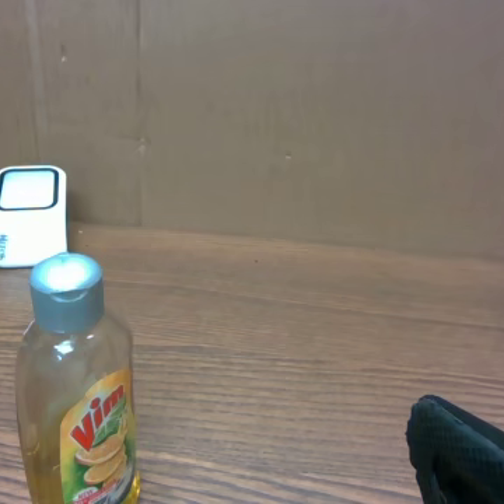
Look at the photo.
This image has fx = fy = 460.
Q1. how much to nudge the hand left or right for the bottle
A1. I'd say 5.2cm left.

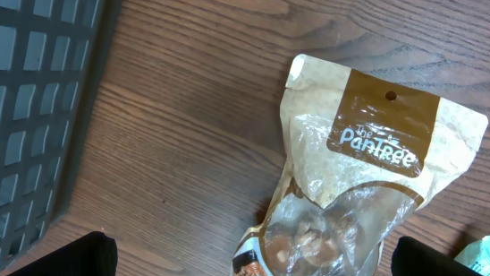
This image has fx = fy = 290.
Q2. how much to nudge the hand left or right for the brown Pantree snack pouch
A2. I'd say 9.6cm right.

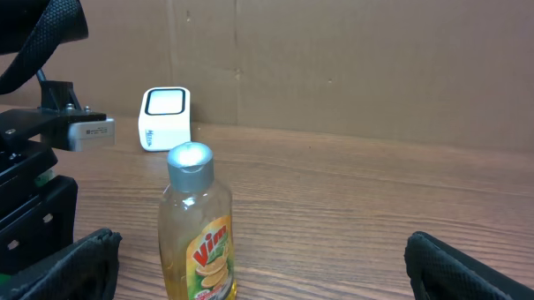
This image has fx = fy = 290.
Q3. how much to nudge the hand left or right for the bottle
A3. I'd say 5.2cm left.

